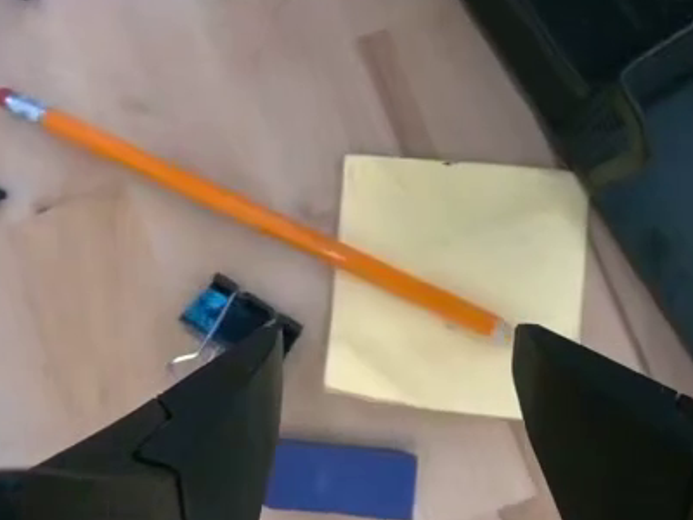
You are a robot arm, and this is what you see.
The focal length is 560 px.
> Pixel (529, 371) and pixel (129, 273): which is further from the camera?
pixel (129, 273)
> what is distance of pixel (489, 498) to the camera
17.4 cm
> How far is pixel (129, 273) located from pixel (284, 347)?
5.8 cm
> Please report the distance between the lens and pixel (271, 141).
18.4 cm
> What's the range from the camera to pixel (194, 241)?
18.5 cm
